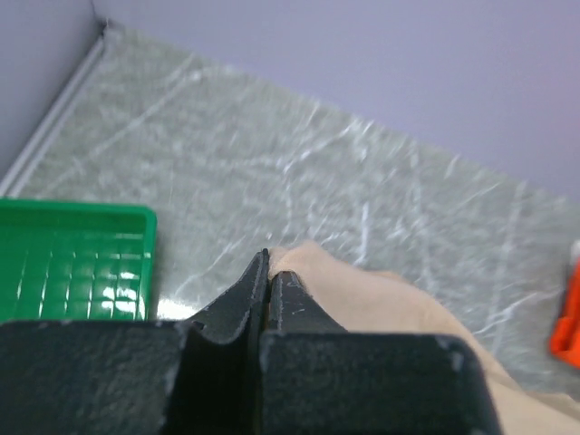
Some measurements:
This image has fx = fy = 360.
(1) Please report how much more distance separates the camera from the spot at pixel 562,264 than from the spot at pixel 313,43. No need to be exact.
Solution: 100 mm
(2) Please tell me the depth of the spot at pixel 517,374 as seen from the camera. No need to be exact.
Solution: 532 mm
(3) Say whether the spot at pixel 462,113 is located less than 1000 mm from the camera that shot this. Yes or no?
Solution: yes
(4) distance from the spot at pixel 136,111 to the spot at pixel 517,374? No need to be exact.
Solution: 699 mm
